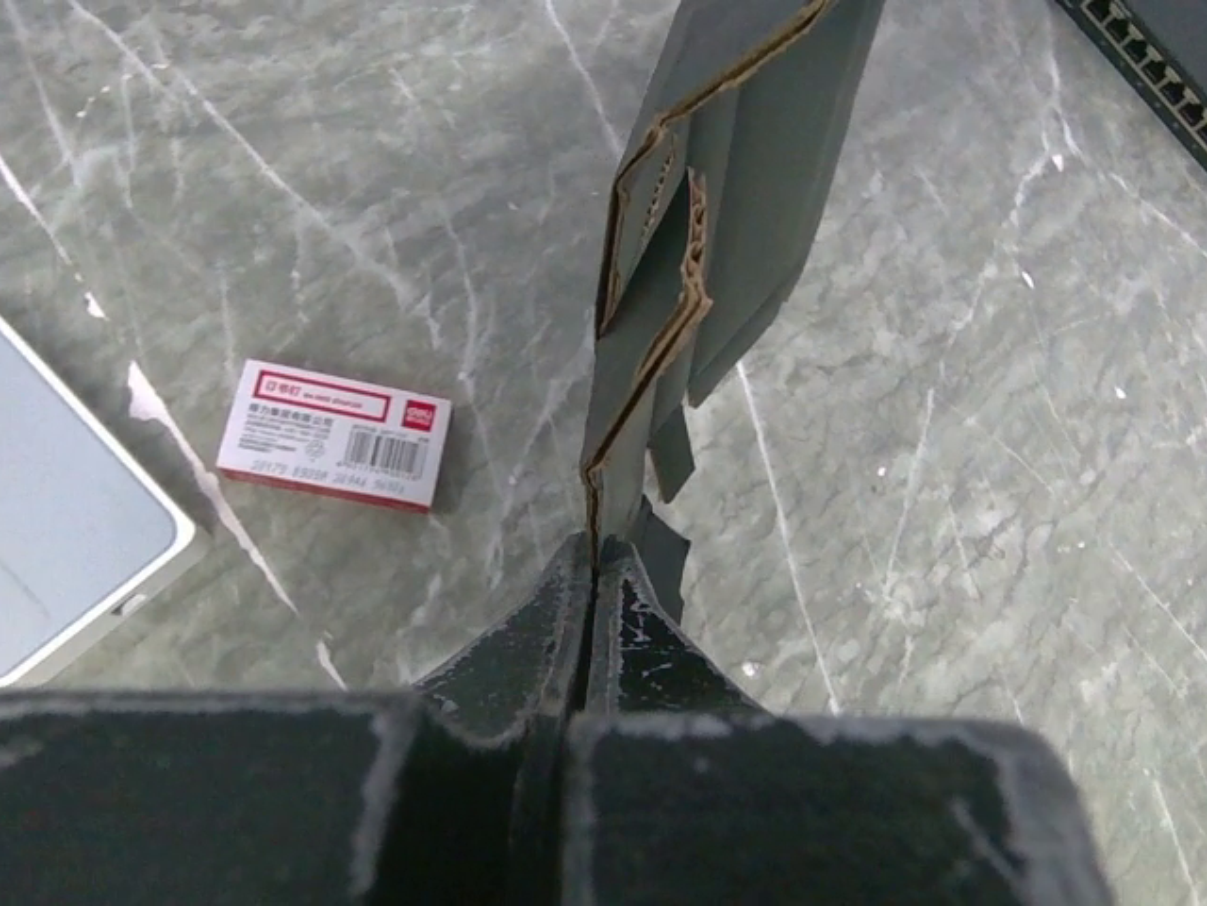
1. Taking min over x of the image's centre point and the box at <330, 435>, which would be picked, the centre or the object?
The object
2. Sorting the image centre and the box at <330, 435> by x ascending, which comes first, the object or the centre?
The object
